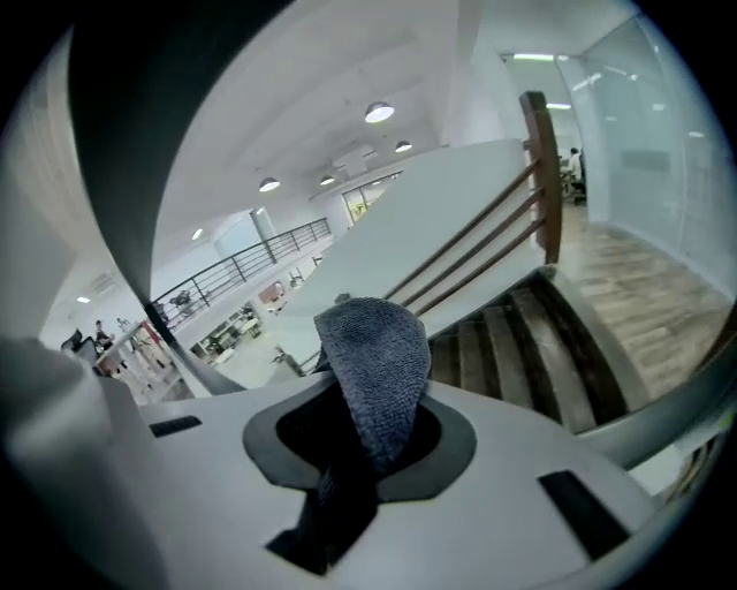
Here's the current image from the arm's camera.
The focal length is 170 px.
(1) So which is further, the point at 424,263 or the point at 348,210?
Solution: point at 348,210
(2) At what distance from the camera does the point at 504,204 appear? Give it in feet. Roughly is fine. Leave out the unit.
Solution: 3
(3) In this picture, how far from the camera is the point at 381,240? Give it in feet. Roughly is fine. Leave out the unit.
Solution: 5
